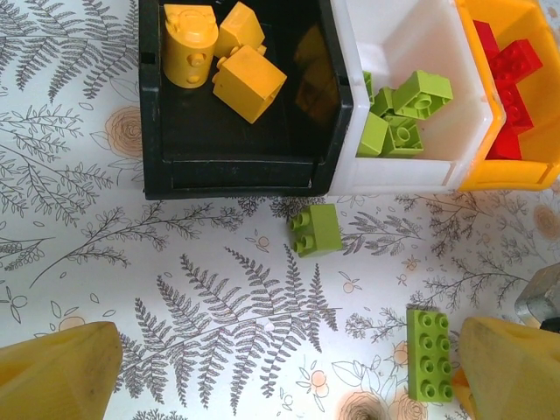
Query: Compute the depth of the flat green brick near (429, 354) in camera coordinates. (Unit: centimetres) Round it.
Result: The depth is 25 cm.
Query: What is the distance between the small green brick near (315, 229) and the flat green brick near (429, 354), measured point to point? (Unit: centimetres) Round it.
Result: That's roughly 13 cm.
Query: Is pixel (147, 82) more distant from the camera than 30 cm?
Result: nope
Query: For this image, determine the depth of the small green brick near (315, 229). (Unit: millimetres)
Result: Approximately 226 mm.
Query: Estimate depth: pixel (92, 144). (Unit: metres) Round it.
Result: Roughly 0.22 m.
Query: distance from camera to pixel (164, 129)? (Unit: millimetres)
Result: Around 239 mm.
